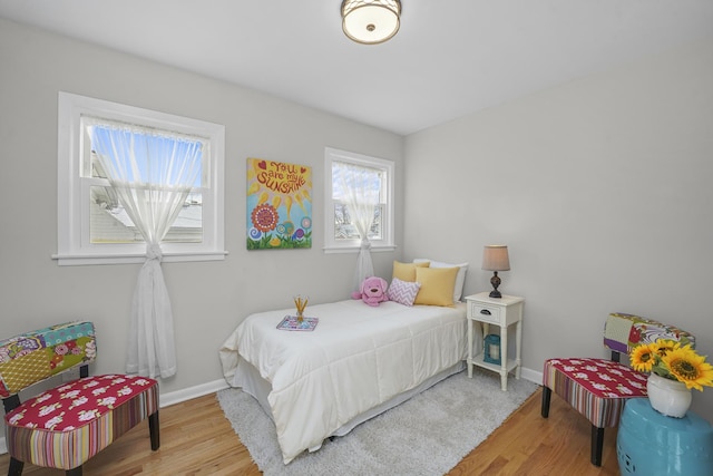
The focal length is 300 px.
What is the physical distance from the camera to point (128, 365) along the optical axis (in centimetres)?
218

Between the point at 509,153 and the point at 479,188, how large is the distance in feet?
1.42

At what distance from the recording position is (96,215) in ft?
7.02

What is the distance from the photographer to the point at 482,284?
10.3 feet

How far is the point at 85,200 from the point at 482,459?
305 centimetres

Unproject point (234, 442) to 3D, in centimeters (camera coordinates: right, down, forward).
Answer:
(-77, 129, 192)

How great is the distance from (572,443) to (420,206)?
2.57 meters

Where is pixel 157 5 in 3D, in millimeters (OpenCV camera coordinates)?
(-1126, -1319, 1718)

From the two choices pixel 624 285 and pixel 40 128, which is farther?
pixel 624 285

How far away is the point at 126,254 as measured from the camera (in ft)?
7.13

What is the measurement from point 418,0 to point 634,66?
1810mm

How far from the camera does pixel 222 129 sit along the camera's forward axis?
8.42 feet

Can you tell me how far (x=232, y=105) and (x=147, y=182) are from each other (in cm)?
94

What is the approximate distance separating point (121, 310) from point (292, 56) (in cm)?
222

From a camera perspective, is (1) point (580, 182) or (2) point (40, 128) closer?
(2) point (40, 128)

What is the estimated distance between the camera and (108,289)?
2.14 m

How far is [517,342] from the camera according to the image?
2.77 meters

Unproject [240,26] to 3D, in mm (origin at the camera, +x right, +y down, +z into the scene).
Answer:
(-729, -1325, 1898)

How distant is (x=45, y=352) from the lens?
1.69 m

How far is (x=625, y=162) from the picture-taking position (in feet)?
7.50
